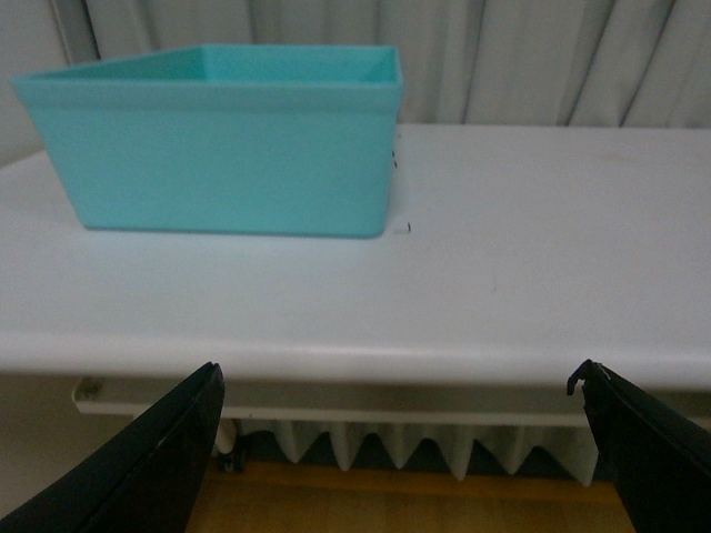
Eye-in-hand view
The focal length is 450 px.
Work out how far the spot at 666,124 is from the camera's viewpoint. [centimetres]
It's roughly 61.1 cm from the lens.

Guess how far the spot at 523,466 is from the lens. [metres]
That's 0.902 m.

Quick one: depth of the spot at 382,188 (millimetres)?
328 mm.

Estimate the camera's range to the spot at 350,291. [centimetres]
It's about 29.3 cm away.

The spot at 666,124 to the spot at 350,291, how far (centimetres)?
Best guess: 58.2 cm.

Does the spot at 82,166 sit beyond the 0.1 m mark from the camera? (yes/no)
Yes.

